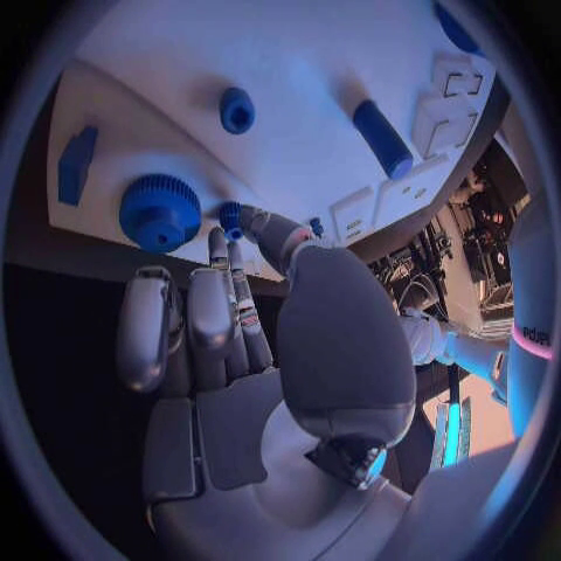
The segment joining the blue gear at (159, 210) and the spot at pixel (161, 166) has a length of 23mm.
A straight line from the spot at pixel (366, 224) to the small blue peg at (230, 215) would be 213mm long.
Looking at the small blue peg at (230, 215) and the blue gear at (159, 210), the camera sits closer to the blue gear.
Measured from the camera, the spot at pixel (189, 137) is 64mm away.
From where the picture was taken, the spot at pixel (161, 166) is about 70mm away.
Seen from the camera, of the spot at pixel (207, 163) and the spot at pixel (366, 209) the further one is the spot at pixel (366, 209).
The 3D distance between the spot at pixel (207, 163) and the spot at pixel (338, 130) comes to 82mm.
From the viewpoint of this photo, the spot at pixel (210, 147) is 66mm away.
